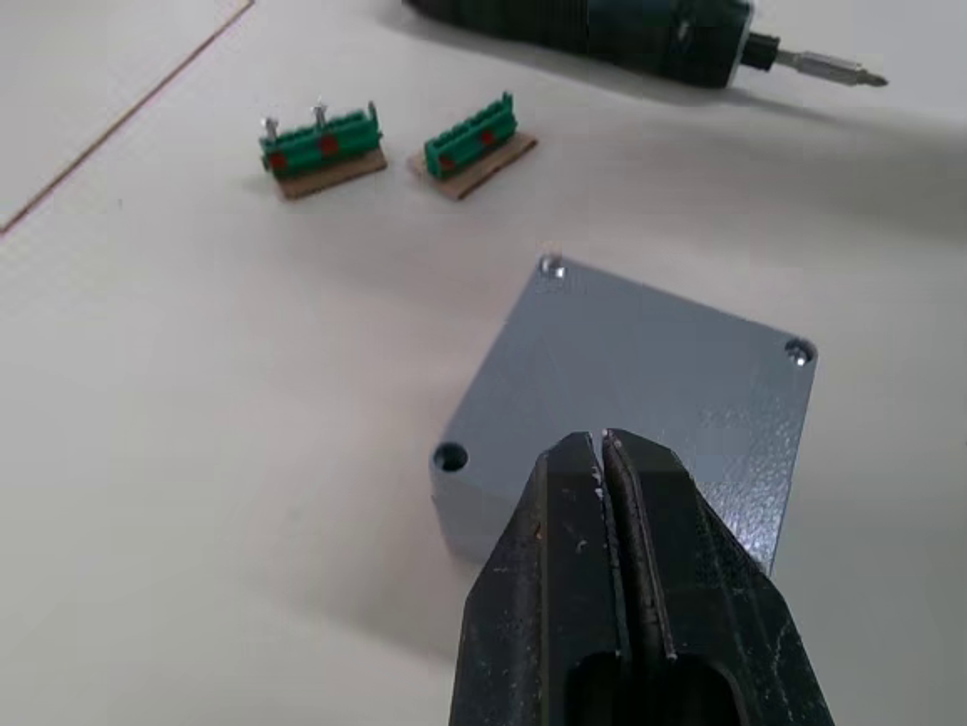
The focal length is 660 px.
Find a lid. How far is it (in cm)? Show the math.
Location: (644, 393)
Edges: (463, 395), (793, 470)
Span in pixels = sqrt((793 - 463)**2 + (470 - 395)**2) = 338 px
Physical span ~ 7.8 cm
Depth = focal length * physical span / span in pixels = 660 * 7.8 / 338 = 15.2 cm
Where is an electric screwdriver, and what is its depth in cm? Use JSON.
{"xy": [619, 25], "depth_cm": 30.4}
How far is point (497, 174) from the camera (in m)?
0.278
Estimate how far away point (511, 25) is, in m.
0.319
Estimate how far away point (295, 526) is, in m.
0.193
